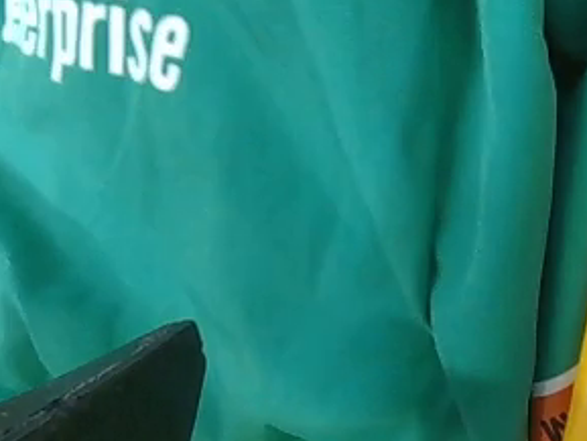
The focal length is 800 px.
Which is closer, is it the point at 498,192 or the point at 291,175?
the point at 498,192

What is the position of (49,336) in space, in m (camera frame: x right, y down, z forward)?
(-0.070, 0.034, 0.252)

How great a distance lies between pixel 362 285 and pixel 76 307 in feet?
0.37

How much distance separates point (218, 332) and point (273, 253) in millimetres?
29

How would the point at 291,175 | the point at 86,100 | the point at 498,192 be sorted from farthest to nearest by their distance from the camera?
the point at 86,100 → the point at 291,175 → the point at 498,192

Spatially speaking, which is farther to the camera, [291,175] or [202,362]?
[291,175]

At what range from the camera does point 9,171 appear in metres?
0.27

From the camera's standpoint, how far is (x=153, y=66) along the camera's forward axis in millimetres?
217

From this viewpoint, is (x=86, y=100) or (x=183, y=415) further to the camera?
(x=86, y=100)

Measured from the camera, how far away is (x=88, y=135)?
24.3 centimetres

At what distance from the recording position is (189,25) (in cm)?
20.5

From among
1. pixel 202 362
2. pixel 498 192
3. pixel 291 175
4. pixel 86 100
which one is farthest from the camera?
pixel 86 100

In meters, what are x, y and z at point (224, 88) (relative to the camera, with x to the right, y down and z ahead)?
(-0.016, -0.031, 0.198)

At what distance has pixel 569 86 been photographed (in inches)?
5.55

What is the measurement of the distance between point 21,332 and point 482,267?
0.17 metres

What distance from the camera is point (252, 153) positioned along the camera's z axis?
19.2cm

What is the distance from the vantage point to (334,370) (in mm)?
176

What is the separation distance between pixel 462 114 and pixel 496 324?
3.9 cm

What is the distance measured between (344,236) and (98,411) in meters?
0.07

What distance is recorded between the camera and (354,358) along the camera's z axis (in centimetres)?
17.2

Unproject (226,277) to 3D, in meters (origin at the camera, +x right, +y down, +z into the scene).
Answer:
(-0.015, 0.014, 0.197)

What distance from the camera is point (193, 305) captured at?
0.21 meters

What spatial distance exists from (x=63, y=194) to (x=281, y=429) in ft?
0.35
